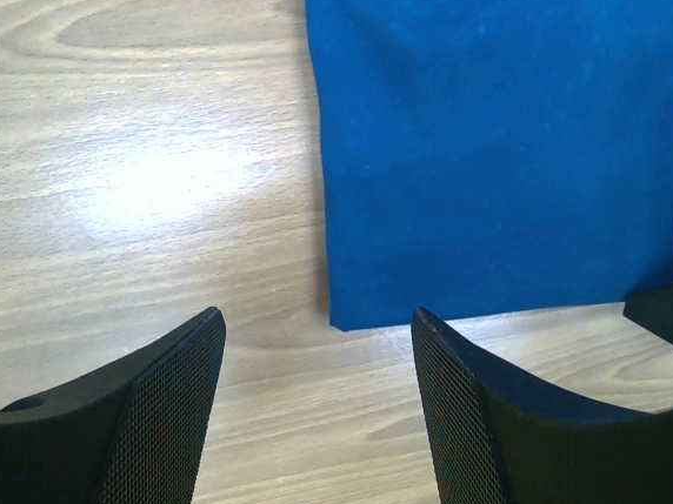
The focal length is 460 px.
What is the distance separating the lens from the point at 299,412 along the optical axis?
0.764 feet

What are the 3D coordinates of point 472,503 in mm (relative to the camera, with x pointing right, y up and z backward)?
(25, -47, -85)

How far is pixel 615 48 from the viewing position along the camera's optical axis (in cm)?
22.3

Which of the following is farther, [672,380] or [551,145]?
[672,380]

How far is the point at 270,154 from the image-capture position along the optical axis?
216mm

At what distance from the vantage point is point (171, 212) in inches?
8.38

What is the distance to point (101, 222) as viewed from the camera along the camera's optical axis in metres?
0.21

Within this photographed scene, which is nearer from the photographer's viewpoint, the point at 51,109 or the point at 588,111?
the point at 51,109

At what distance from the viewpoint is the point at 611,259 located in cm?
23.2

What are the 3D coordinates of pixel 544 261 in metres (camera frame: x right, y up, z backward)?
(0.104, -0.005, -0.229)

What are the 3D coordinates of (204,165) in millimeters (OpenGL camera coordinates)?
(-61, 40, -212)

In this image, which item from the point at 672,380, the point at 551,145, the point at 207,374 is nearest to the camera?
the point at 207,374

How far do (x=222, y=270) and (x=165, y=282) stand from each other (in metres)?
0.03

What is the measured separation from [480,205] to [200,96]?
141 millimetres

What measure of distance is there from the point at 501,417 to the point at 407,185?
0.17 m

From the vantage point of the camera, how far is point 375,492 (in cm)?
24.4

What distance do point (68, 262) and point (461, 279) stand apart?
0.608 feet

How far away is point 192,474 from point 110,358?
4.87 inches

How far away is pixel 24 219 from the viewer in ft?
0.67

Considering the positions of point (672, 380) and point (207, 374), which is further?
point (672, 380)

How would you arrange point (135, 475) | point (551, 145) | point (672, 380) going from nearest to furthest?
1. point (135, 475)
2. point (551, 145)
3. point (672, 380)

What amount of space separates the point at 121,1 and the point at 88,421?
19.6 cm

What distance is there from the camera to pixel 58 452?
0.200 ft
